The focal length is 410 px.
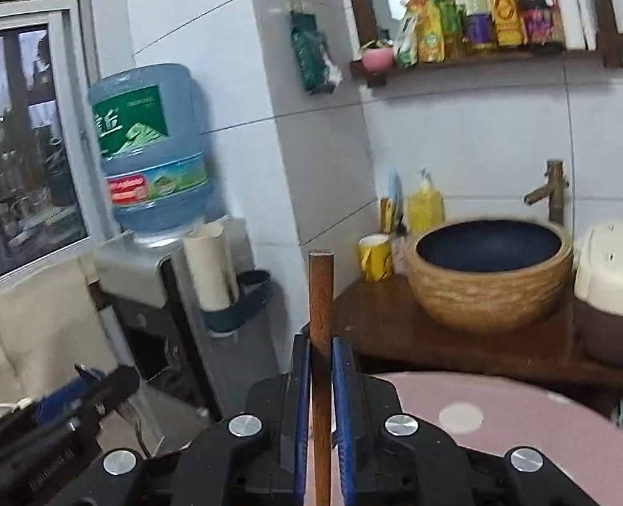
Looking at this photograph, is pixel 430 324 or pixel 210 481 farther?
pixel 430 324

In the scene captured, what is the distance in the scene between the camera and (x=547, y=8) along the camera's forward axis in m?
0.66

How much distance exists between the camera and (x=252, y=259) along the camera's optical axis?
1.04m

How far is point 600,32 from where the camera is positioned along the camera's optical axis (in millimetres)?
653

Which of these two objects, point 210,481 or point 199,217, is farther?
point 199,217

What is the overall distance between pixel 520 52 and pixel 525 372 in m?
0.69

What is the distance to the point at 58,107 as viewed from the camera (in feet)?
3.04

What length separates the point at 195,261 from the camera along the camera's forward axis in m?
0.81

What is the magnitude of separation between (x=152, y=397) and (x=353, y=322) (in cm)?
64.0

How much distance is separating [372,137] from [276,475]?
1.17 m

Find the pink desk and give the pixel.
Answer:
[551, 452]

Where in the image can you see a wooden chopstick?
[322,412]

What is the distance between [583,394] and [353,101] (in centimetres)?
94.1

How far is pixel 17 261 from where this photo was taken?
33.99 inches

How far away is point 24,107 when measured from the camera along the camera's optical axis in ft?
2.80

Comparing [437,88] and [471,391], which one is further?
[437,88]

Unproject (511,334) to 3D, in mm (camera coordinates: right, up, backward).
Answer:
(395, -164, -729)

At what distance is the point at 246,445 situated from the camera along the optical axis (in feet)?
0.24

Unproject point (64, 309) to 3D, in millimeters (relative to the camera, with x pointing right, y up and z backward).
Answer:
(-654, -152, -927)
